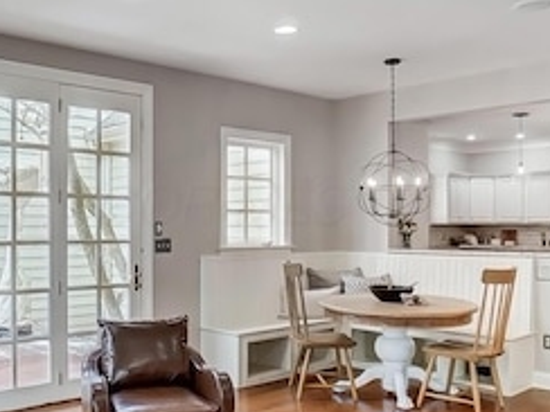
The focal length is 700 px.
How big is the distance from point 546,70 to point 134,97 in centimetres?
332

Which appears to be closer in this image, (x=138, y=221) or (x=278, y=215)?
(x=138, y=221)

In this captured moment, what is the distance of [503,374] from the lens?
554cm

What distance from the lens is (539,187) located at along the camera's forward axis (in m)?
10.6

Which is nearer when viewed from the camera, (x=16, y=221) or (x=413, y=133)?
(x=16, y=221)

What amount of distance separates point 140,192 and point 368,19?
2.17 meters

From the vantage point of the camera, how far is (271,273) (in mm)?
6368

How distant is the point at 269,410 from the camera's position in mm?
4968

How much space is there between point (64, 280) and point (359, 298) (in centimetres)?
226

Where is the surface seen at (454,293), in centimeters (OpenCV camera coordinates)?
(155, 77, 639)

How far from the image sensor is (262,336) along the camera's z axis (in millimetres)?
5816

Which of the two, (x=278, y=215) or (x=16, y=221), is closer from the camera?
(x=16, y=221)

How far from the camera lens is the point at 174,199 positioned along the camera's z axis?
18.9ft

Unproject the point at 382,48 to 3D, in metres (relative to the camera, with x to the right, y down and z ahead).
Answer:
(0.77, -1.17, 5.33)

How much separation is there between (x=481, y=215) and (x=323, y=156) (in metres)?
4.59

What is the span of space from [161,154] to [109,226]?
77 cm

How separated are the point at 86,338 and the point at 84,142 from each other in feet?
4.83

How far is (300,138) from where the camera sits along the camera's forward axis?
7.00m

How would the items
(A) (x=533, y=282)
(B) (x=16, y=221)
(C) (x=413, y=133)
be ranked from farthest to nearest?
(C) (x=413, y=133)
(A) (x=533, y=282)
(B) (x=16, y=221)

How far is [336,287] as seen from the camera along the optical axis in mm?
6688

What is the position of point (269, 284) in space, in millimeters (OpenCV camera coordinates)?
(-74, 709, 6339)

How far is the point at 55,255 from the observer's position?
4942mm

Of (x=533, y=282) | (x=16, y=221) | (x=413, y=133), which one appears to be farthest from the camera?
(x=413, y=133)
